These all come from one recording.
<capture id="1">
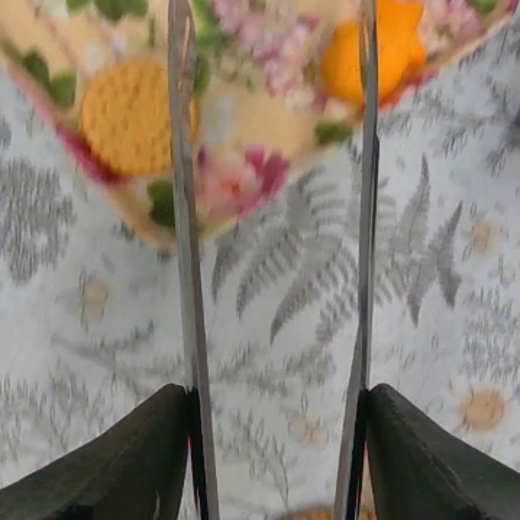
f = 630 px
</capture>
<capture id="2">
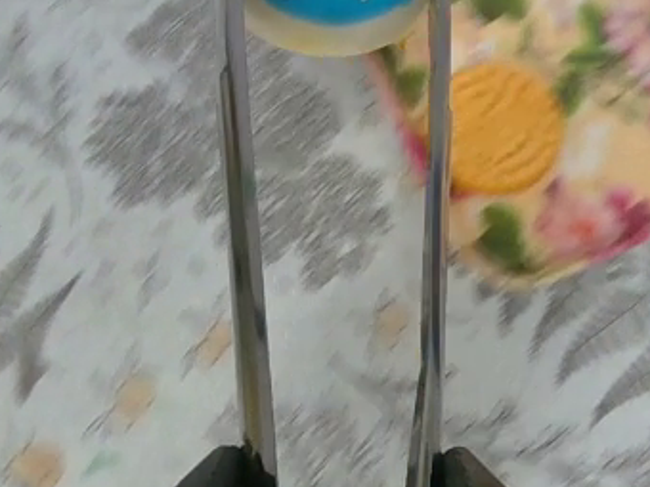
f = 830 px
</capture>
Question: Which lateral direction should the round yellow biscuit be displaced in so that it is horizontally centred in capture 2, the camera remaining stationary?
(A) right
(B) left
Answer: (B)

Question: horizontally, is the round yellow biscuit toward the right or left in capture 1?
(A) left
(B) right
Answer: (A)

